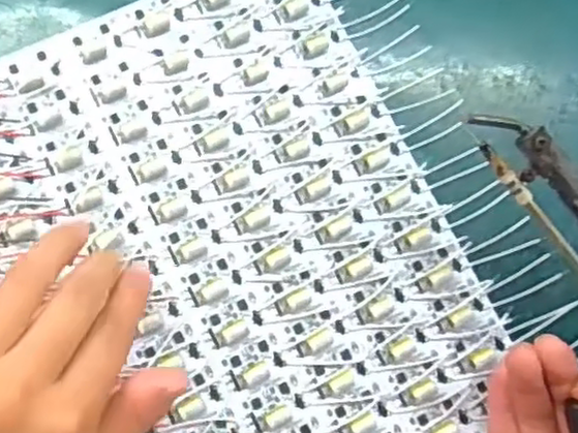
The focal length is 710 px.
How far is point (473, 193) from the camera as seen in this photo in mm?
382

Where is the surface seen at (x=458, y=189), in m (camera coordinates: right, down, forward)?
(0.087, -0.014, 0.382)

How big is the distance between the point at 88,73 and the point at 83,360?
6.37 inches

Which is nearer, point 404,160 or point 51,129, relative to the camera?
point 51,129

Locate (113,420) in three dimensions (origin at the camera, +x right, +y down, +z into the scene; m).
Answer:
(-0.067, 0.077, 0.261)

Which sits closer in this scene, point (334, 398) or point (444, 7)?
point (334, 398)

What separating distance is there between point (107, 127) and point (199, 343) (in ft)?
0.385

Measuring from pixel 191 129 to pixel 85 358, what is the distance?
0.144 m

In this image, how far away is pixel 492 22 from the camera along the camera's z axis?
403 millimetres

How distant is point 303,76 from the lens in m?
0.374

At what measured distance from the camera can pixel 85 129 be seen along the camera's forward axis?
0.347 meters

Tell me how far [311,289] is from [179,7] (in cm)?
16.1

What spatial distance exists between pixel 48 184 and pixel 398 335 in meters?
0.190

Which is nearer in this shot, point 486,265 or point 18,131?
point 18,131

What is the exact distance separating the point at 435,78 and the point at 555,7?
3.28 inches

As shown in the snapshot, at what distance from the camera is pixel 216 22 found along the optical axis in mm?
369

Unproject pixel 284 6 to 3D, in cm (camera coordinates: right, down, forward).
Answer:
(-0.4, -11.1, 37.7)

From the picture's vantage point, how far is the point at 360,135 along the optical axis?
1.234 ft

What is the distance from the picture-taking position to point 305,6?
0.379 meters

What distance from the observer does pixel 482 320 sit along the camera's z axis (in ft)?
1.231

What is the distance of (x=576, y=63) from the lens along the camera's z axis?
411mm
